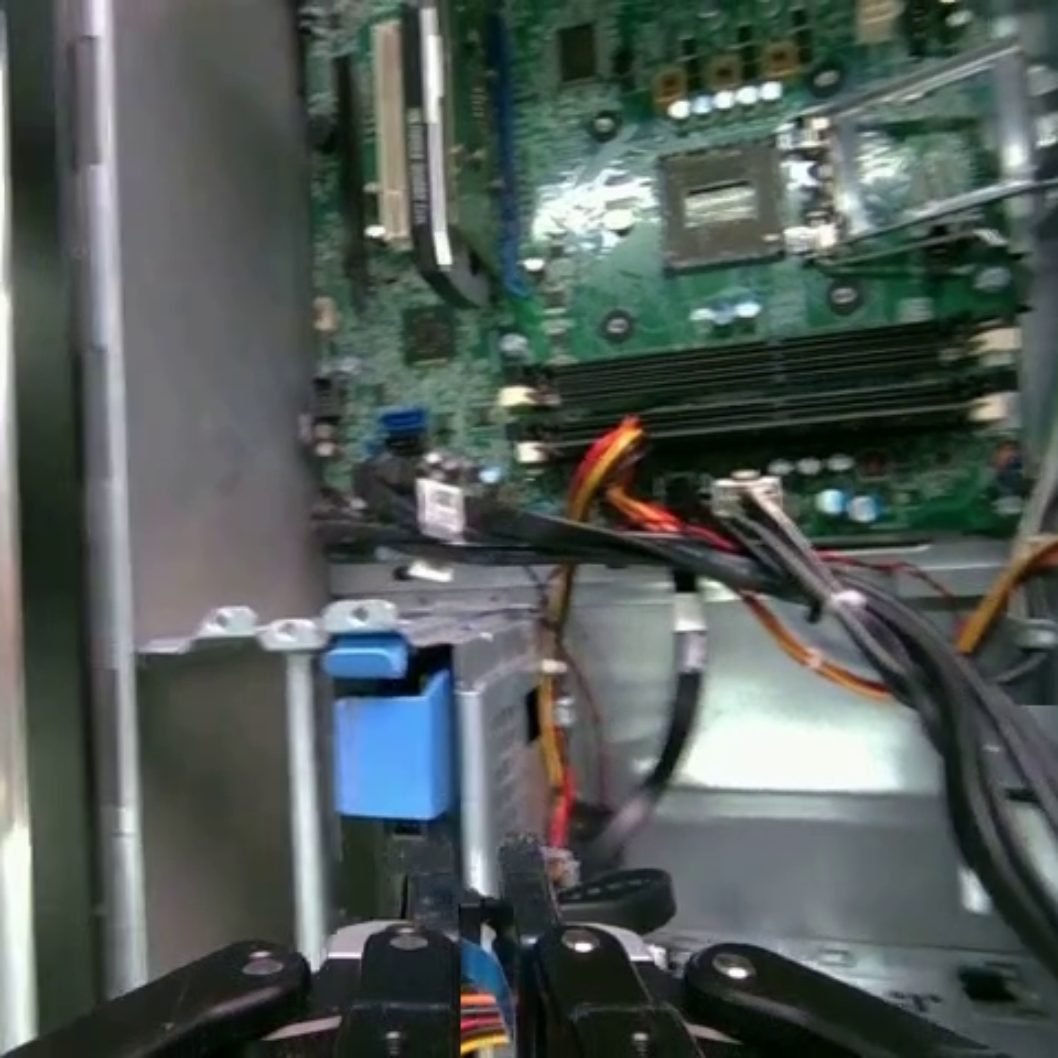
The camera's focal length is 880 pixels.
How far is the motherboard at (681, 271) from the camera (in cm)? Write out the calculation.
True size ≈ 24.9 cm
Edge pixels: (316, 271), (1023, 271)
Size in pixels = 1023 - 316 = 707 px
Depth = focal length * true size / size in pixels = 880 * 24.9 / 707 = 31.0 cm
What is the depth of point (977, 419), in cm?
26.2
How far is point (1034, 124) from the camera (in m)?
0.251
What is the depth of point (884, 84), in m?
0.278
